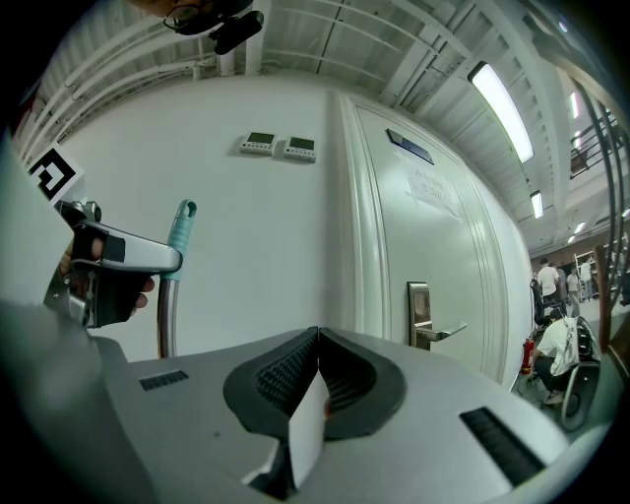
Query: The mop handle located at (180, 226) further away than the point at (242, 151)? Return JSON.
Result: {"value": false}
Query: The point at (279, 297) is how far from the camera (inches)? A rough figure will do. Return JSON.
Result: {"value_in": 10}
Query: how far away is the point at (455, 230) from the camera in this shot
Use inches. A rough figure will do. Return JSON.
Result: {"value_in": 19}
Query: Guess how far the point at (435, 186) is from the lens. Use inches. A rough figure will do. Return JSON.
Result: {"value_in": 21}
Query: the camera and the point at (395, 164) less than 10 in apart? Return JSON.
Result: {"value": false}
